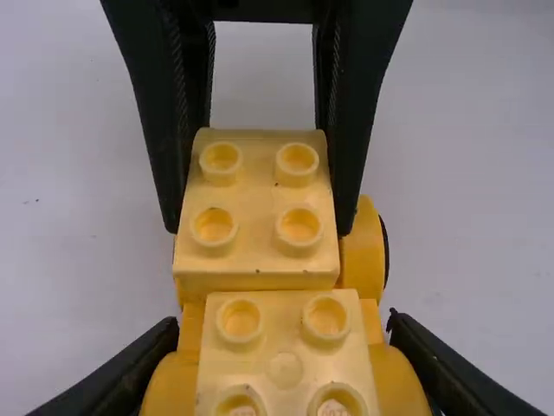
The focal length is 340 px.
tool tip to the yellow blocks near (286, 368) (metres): 0.035
